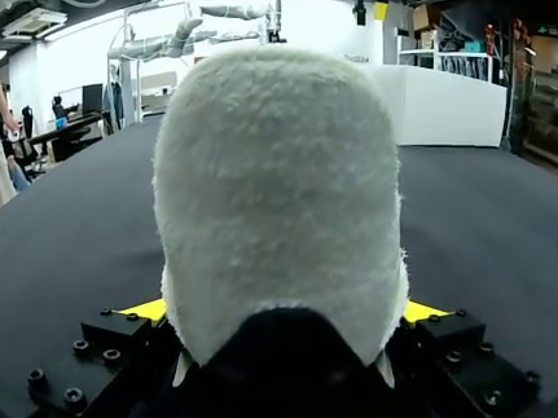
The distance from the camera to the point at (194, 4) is 113.3 cm.
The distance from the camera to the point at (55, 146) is 279.6 cm.
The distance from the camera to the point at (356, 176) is 5.5 cm.
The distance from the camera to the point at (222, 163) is 5.3 cm.
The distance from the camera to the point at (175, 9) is 347.8 cm.
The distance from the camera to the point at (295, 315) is 5.7 cm.
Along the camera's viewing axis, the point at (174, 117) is 5.4 cm out.
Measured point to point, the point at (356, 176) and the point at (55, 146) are 428.6 cm apart.
